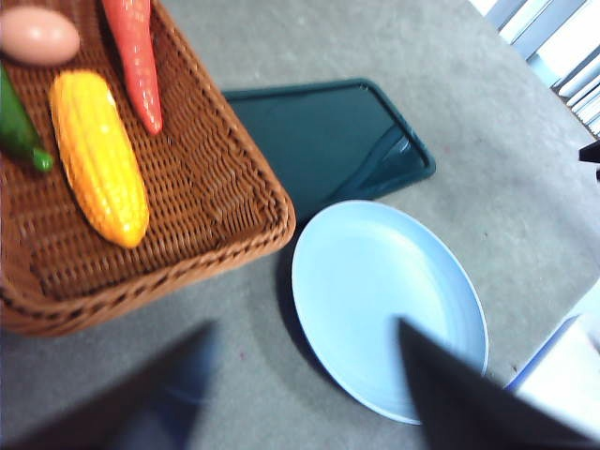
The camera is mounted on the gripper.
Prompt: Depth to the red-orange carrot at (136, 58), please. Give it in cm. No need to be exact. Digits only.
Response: 35

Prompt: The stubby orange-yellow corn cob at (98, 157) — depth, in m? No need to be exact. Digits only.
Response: 0.28

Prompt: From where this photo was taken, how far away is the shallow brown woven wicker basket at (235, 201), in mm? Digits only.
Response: 340

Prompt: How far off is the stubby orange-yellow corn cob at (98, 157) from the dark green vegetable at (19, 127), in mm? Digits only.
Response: 63

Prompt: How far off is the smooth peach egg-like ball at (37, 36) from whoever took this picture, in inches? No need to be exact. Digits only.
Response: 13

